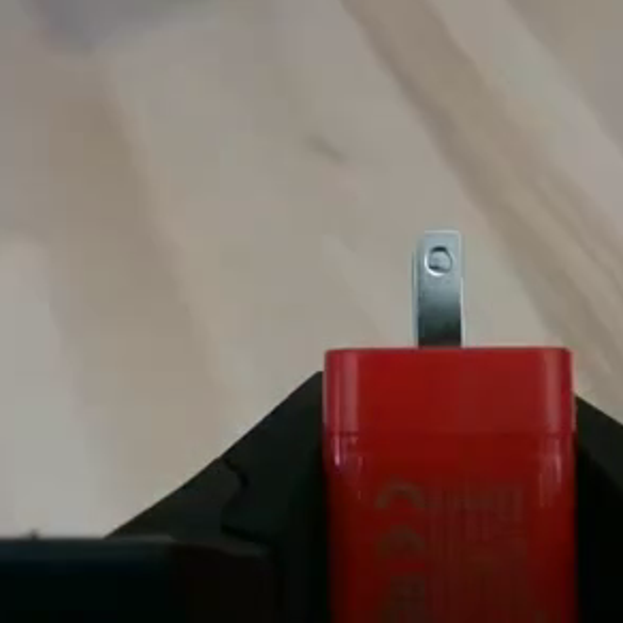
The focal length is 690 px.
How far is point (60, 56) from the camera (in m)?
0.275
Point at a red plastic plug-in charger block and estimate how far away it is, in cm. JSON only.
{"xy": [449, 417], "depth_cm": 7.3}
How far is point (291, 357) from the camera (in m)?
0.207
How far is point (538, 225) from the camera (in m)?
0.201
